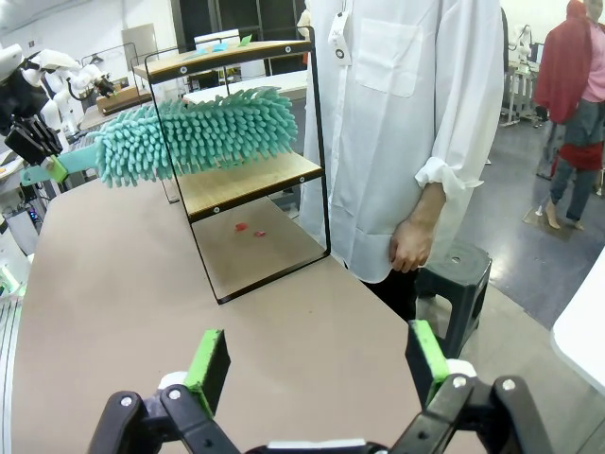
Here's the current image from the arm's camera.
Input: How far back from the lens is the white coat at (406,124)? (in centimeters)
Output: I'd say 51.3 cm.
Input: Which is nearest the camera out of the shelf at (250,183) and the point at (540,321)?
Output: It looks like the shelf at (250,183) is nearer.
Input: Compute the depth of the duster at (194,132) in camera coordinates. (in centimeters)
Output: It's roughly 41.9 cm from the lens.
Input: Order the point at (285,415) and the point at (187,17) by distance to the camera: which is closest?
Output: The closer one is the point at (285,415).
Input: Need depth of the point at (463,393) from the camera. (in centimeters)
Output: The depth is 8.3 cm.
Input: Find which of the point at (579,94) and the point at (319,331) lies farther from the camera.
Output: The farther one is the point at (579,94).
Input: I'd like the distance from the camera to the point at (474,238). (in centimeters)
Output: Roughly 172.9 cm from the viewpoint.
